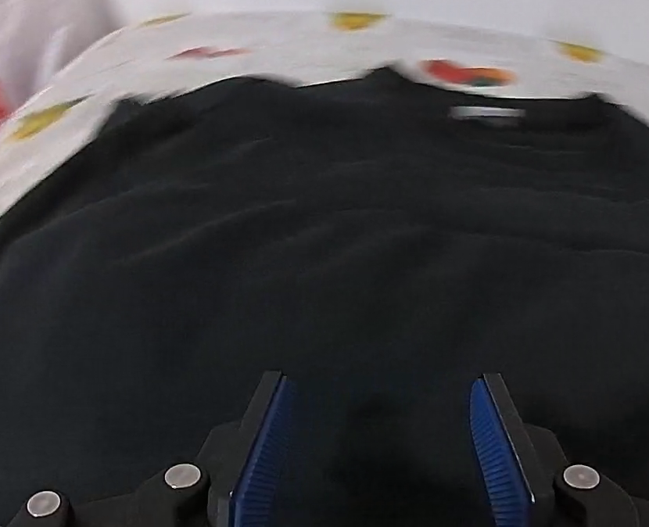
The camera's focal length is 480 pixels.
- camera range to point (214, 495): 7.8 cm.
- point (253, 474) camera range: 8.5 cm.
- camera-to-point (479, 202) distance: 24.7 cm.
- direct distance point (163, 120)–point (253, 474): 28.3 cm.
